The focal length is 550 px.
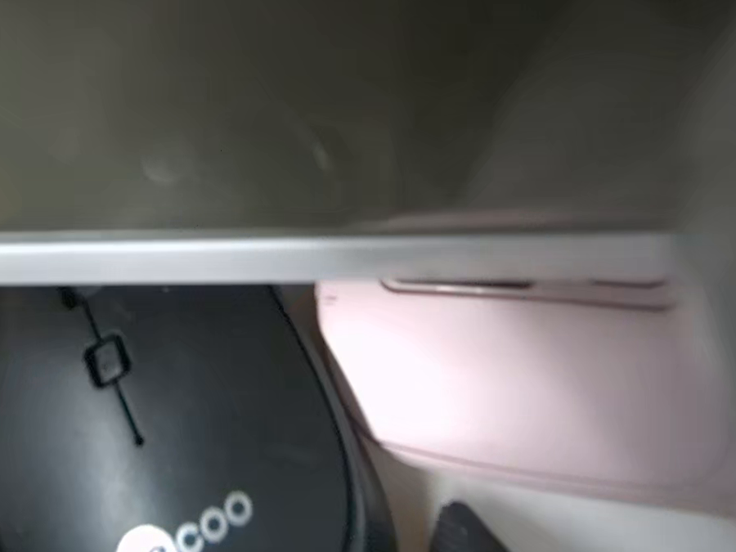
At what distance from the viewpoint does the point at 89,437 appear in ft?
0.294

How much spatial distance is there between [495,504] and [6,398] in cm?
10.8

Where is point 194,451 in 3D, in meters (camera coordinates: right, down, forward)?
(-0.030, 0.028, 0.092)

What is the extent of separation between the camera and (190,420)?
0.305ft

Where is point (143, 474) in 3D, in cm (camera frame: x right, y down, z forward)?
(-3.8, 3.2, 8.9)

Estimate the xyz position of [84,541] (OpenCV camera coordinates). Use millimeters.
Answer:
(-47, 42, 86)

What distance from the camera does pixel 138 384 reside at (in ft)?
0.305

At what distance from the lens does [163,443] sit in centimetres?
9.1

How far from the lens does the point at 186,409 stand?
0.094 m

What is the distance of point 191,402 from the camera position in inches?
3.70

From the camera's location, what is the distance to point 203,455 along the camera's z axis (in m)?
0.092

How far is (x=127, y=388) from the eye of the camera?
0.303ft

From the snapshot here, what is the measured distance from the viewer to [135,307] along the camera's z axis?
9.6 centimetres
